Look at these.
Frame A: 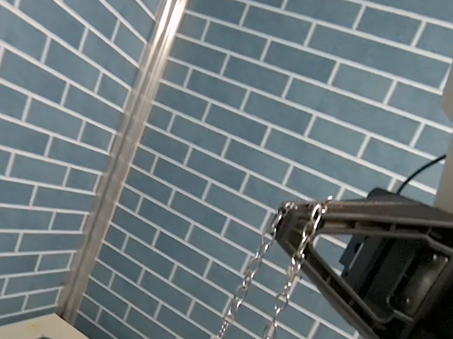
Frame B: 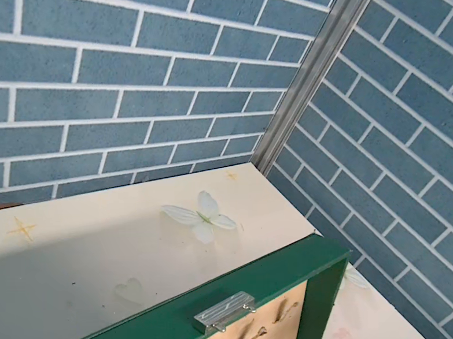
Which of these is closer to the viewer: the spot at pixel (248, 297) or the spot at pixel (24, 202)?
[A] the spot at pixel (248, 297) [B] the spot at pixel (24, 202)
A
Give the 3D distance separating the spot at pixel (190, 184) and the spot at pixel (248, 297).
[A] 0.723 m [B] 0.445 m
B
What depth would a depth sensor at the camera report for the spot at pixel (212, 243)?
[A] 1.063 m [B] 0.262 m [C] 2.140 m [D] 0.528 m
D
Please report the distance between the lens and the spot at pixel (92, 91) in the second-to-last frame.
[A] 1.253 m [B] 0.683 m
B
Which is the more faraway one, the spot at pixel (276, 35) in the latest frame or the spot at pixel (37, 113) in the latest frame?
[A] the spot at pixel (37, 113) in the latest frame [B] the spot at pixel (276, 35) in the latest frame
B
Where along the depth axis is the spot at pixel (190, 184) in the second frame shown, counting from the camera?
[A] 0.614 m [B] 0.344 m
A
